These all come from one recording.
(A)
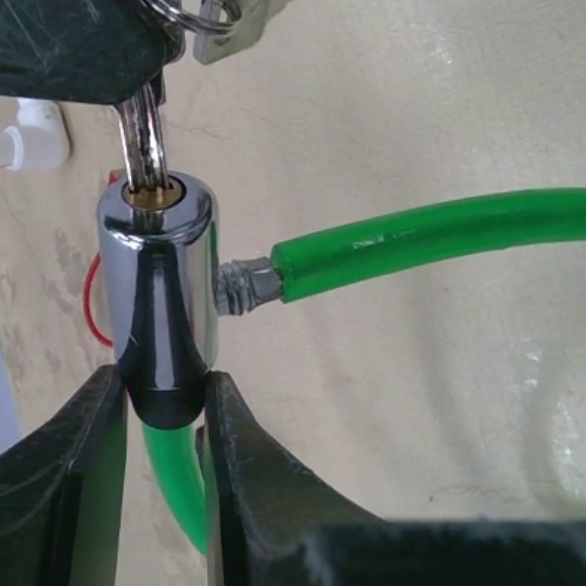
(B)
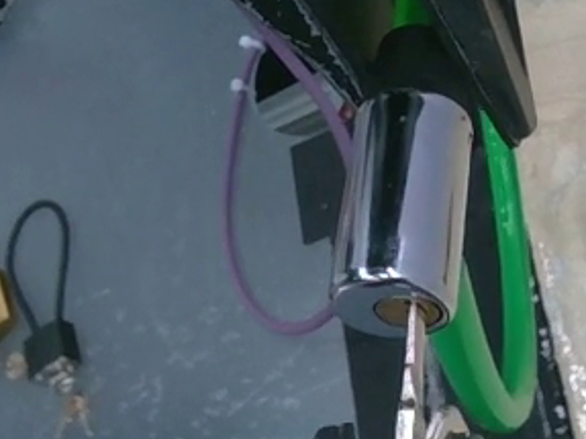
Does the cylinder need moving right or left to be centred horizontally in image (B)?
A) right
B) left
B
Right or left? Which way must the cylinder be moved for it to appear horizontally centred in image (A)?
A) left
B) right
B
